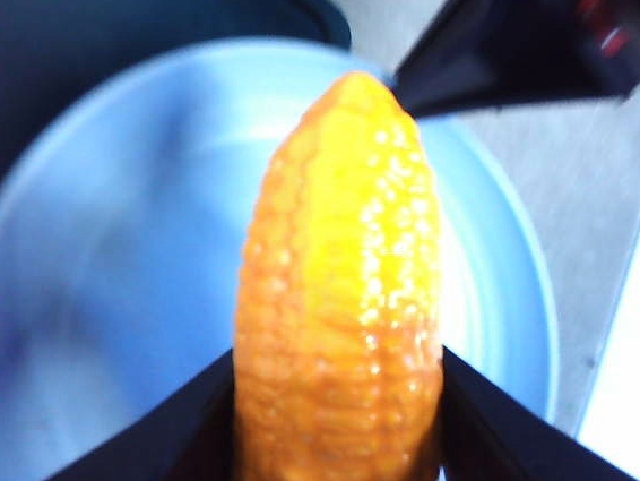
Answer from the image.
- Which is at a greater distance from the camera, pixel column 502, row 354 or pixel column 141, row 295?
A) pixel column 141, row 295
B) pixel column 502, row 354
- B) pixel column 502, row 354
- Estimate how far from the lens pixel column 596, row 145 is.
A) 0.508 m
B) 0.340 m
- B) 0.340 m
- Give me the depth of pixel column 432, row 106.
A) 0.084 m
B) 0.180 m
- B) 0.180 m
